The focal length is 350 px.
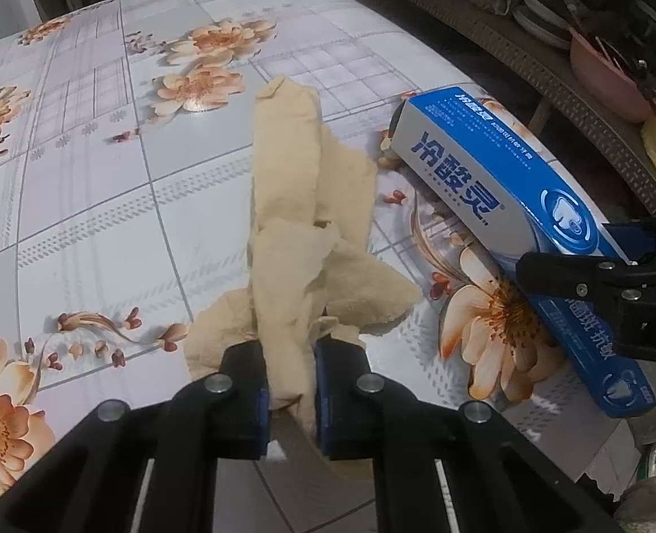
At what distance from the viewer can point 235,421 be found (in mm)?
69

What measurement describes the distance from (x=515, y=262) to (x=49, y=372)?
227 mm

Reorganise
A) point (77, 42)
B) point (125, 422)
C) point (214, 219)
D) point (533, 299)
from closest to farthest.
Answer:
point (125, 422) < point (533, 299) < point (214, 219) < point (77, 42)

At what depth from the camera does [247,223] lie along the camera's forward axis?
168mm

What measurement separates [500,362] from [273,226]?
0.387ft

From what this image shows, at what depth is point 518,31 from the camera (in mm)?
568

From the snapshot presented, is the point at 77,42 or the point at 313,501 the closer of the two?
the point at 313,501

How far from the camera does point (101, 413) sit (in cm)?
6.1

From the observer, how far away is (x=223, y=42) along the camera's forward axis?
10.10 inches

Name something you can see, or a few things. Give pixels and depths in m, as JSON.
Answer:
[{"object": "table", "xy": [79, 223], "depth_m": 0.160}, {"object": "crumpled tan paper", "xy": [294, 235], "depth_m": 0.113}]

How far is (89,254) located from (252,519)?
14.9 cm

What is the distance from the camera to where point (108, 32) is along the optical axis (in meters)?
0.282

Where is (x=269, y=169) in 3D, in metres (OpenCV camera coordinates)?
(-0.022, -0.036, 0.124)

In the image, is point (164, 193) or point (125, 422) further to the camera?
point (164, 193)

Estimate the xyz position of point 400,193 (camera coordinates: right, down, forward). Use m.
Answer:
(0.039, -0.039, 0.183)

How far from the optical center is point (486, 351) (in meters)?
0.146

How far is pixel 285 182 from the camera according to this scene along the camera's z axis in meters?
0.122

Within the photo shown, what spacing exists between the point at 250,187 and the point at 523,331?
159mm
